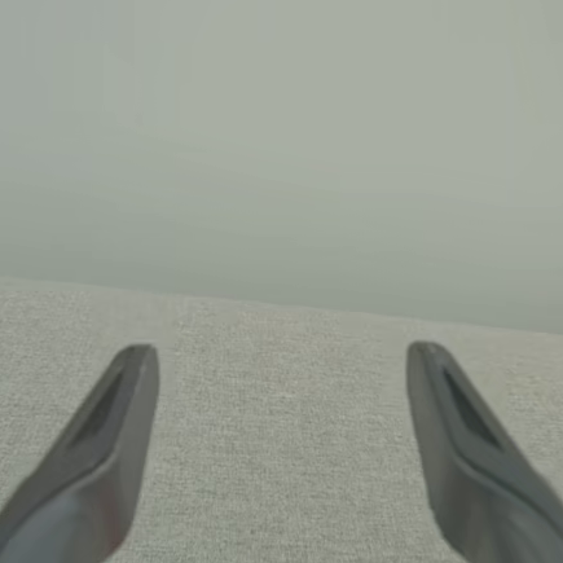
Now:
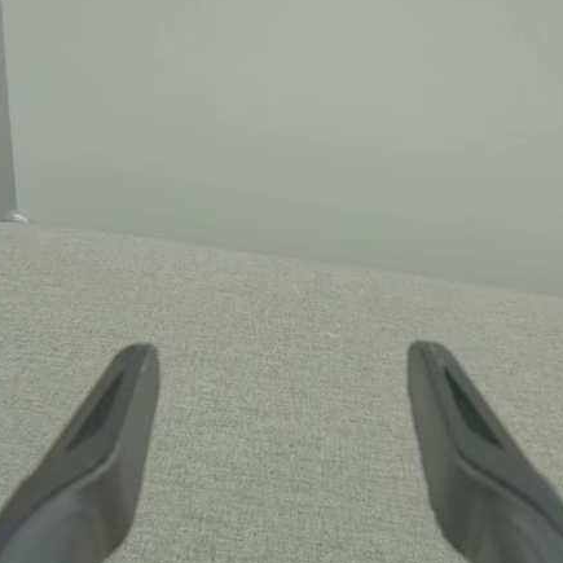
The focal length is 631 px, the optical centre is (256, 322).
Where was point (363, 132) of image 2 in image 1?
[308, 162]
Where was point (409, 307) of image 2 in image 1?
[365, 356]
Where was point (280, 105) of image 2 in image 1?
[223, 136]
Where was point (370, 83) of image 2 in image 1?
[314, 113]
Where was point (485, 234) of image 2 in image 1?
[433, 259]
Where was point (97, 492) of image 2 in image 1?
on the gripper
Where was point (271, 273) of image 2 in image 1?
[222, 324]
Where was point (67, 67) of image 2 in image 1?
out of view
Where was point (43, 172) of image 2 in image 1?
out of view
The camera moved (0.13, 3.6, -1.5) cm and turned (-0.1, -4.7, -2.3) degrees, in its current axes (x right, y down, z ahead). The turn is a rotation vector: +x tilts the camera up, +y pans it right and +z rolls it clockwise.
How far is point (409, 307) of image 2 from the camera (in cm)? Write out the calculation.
Same point in image 1: (365, 356)
Lens distortion: small
With the camera's turn undone = (365, 356) rotated by (0.1, 4.7, 2.3) degrees = (418, 361)
Disparity in y = 361 - 307 = 54 px
Pixels from centre = 361 - 322 = 39 px
Depth = (focal length * move down - pixels from centre * move ahead) / disparity = (631 * 3.6 - 39 * (-1.5)) / 54 = (2271.6 - (-58.5)) / 54 = 2330.1 / 54 = 43.1 cm
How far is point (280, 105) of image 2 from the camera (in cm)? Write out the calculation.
Same point in image 1: (223, 136)
Lens distortion: small
With the camera's turn undone = (223, 136) rotated by (0.1, 4.7, 2.3) degrees = (282, 135)
Disparity in y = 135 - 105 = 30 px
Pixels from centre = 135 - 322 = -187 px
Depth = (focal length * move down - pixels from centre * move ahead) / disparity = (631 * 3.6 - (-187) * (-1.5)) / 30 = (2271.6 - 280.5) / 30 = 1991.1 / 30 = 66.4 cm
